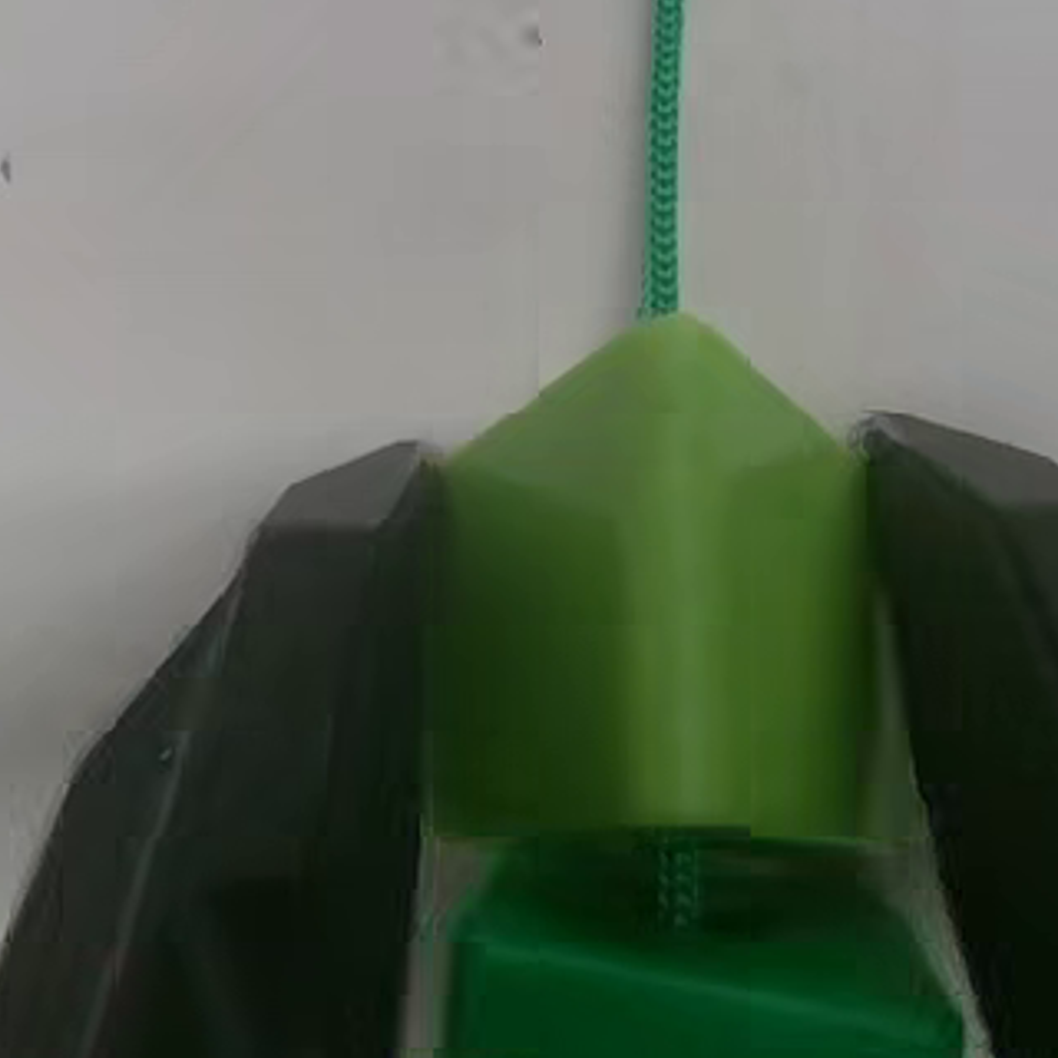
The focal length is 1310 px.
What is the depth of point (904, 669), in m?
0.085
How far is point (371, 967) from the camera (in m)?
0.066
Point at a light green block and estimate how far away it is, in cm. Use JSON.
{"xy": [646, 593], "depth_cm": 7.9}
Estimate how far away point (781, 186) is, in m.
0.105
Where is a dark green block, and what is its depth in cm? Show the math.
Pixel: (686, 1019)
Endpoints: (451, 991), (940, 991)
Apparent span = 940 - 451 = 489 px
Real span ≈ 2.9 cm
Distance = focal length * real span / apparent span = 1310 * 2.9 / 489 = 7.8 cm
